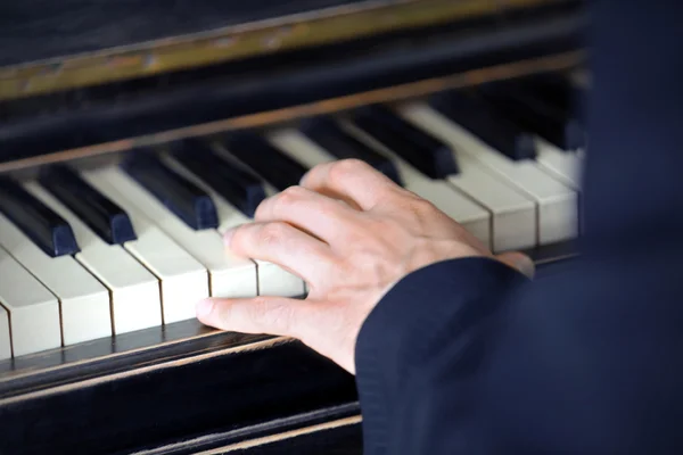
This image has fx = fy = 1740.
When you look at this picture and think about how far things are from the camera, which would you say is nearer, the black piano key at (485, 123) or the spot at pixel (158, 347)?
The spot at pixel (158, 347)

Between the black piano key at (485, 123) and the spot at pixel (92, 204), how far is it?
~216mm

Can you tell how far the spot at pixel (128, 274) is from the camera?
~762mm

Please report the distance between the lens and the spot at pixel (92, 204).
~810mm

How far from the camera would you say the spot at pixel (251, 21) is?
~852mm

